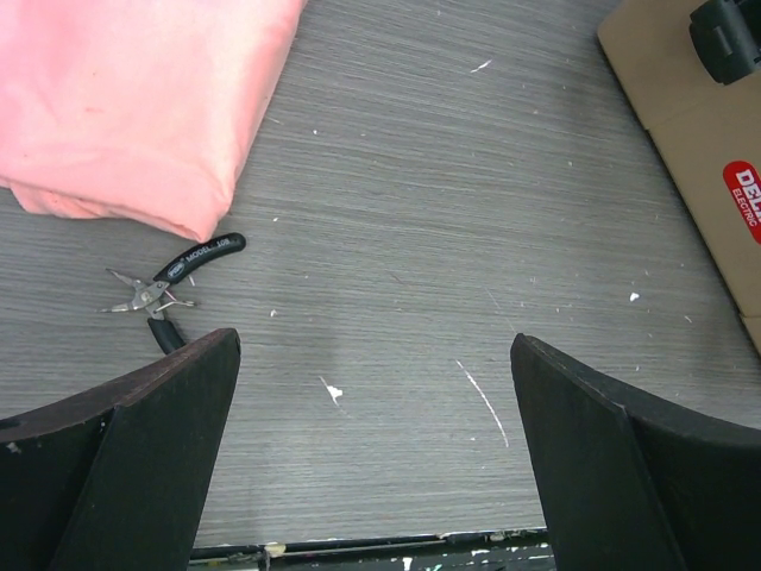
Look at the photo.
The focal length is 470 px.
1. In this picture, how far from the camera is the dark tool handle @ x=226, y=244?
Roughly 30.1 centimetres.
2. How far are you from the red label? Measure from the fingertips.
Roughly 38.3 centimetres.
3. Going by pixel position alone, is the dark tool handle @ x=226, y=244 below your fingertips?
No.
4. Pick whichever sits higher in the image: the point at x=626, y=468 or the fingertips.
The fingertips.
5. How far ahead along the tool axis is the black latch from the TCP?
Roughly 20.6 centimetres.
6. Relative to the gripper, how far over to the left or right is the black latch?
Right by 20.2 centimetres.
